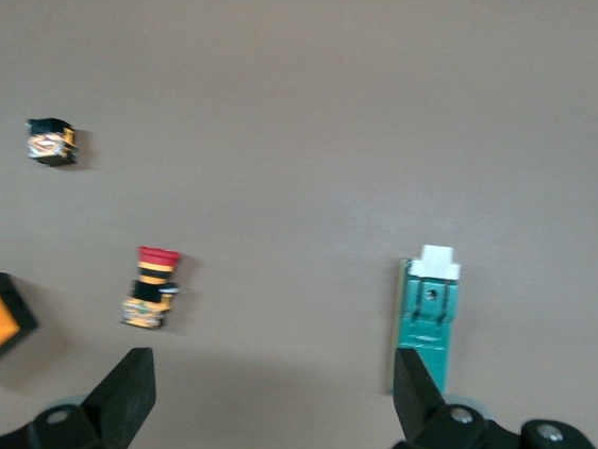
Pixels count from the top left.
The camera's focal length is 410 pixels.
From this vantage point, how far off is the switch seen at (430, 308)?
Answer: 0.339 metres
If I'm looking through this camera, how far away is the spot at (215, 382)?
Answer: 0.392 metres
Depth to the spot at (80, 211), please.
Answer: 0.434 metres
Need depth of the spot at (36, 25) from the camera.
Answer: 0.477 metres
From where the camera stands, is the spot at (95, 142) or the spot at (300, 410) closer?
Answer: the spot at (300, 410)
